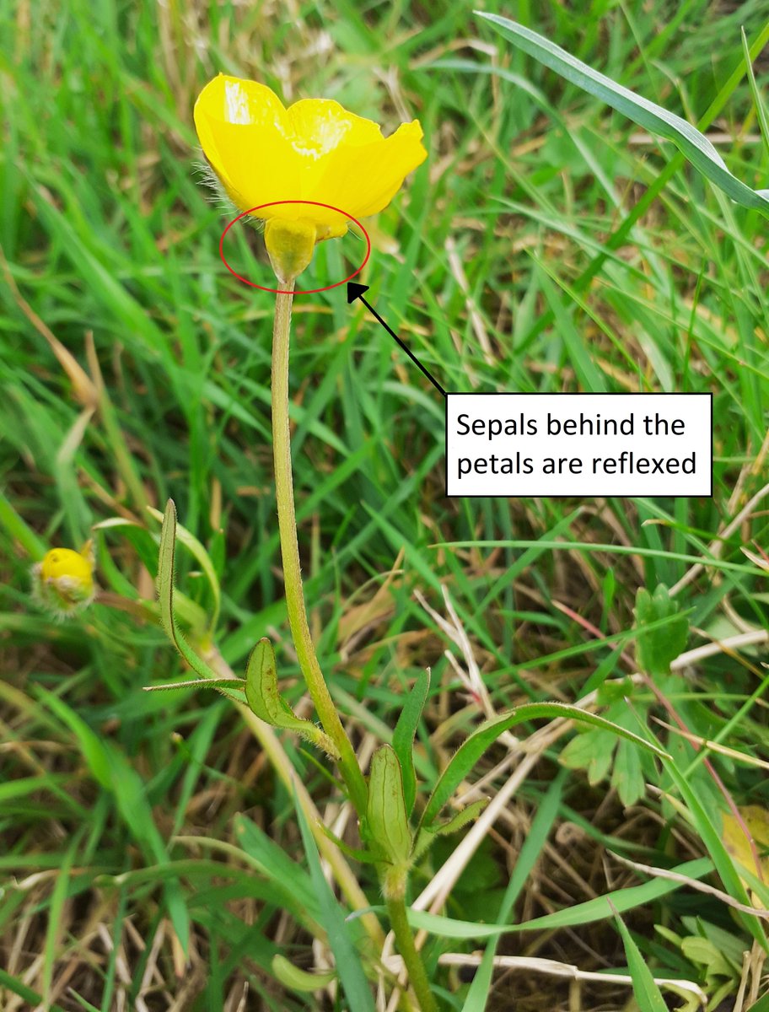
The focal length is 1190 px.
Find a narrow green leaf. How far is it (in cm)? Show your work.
Position in the image: (563, 915)
Endpoints: (415, 927), (712, 866)
Size in the image = sqrt((712 - 415)^2 + (927 - 866)^2) = 303 px
True size ≈ 4.0 cm
Distance = focal length * true size / size in the image = 1190 * 4.0 / 303 = 15.7 cm
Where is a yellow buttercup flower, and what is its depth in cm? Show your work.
Position in the image: (299, 163)
Endpoints: (196, 126), (395, 193)
Size in the image = sqrt((395 - 196)^2 + (193 - 126)^2) = 210 px
True size ≈ 2.4 cm
Distance = focal length * true size / size in the image = 1190 * 2.4 / 210 = 13.6 cm
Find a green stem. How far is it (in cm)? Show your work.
Position in the image: (293, 556)
Endpoints: (284, 284), (361, 815)
Size in the image = sqrt((361 - 284)^2 + (815 - 284)^2) = 537 px
True size ≈ 6.4 cm
Distance = focal length * true size / size in the image = 1190 * 6.4 / 537 = 14.2 cm
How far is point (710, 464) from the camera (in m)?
0.190
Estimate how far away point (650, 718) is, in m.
0.181
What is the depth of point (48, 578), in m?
0.178
